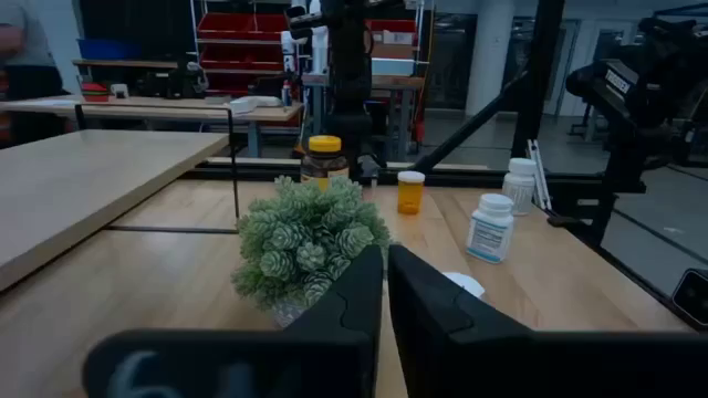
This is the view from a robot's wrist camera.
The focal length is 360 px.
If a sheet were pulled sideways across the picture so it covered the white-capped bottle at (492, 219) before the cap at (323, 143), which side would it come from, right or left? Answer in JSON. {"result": "right"}
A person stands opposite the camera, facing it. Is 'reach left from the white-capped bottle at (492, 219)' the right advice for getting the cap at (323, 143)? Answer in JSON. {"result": "no"}
